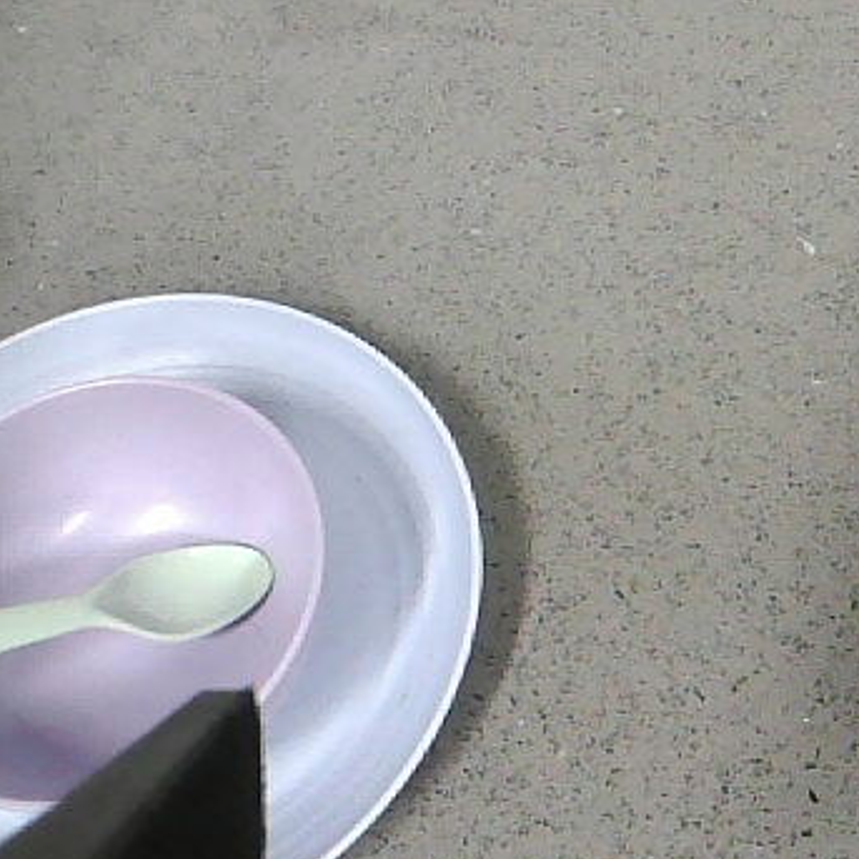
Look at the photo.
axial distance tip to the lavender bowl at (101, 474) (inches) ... 11
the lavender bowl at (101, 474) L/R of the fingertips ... left
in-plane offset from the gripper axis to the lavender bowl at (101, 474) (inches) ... 6 left, 3 down
